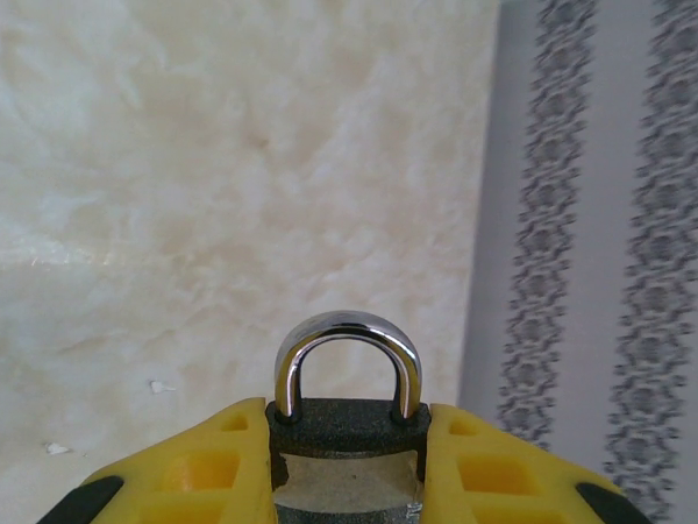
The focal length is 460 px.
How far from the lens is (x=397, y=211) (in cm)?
42.7

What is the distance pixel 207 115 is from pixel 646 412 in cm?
57.2

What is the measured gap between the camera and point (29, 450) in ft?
0.629

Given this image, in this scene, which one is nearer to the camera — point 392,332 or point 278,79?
point 392,332

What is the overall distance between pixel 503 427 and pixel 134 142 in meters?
0.587

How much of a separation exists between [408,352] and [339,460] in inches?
0.92

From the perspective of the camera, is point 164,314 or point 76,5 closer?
point 76,5

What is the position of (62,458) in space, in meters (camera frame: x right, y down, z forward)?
(-0.129, 0.088, 0.203)

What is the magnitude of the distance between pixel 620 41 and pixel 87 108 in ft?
2.016

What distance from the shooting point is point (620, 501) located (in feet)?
0.199

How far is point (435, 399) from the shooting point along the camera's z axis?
54.2cm

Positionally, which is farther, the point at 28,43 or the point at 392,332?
the point at 28,43

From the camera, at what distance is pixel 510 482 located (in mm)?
72

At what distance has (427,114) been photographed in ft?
1.503

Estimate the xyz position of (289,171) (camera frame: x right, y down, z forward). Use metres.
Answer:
(-0.040, -0.060, 0.305)

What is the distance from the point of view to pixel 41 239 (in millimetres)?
188

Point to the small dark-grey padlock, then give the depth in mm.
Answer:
[348,430], 84 mm

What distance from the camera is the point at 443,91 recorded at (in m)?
0.483
